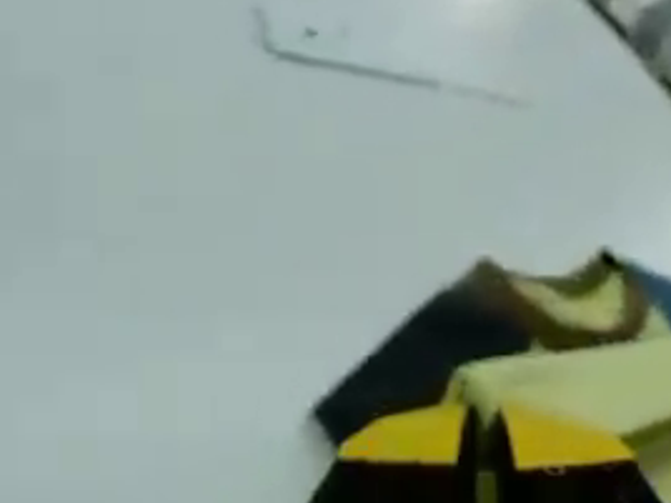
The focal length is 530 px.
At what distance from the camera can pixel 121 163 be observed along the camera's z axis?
205mm

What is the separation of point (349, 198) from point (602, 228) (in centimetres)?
20.5

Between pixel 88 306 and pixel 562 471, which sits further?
pixel 88 306

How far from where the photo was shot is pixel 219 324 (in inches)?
7.32

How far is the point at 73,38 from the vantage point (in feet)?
0.747

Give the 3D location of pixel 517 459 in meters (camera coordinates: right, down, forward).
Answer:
(0.031, 0.039, 0.089)

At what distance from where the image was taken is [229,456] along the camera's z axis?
15.9 cm

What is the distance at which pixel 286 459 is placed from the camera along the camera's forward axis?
0.166m

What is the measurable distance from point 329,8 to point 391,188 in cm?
16.8

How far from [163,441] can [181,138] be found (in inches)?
5.12

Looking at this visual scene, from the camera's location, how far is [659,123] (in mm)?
597

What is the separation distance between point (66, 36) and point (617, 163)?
0.451m

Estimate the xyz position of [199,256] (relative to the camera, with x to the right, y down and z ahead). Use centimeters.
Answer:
(-5.2, 0.3, 19.8)

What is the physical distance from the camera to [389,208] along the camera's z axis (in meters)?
0.260

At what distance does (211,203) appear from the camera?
0.215m

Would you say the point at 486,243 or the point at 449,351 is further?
the point at 486,243

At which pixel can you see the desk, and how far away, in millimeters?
(33, 221), 172 millimeters

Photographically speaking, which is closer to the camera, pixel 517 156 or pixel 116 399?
pixel 116 399

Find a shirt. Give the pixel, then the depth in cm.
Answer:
[409, 359], 20.5 cm
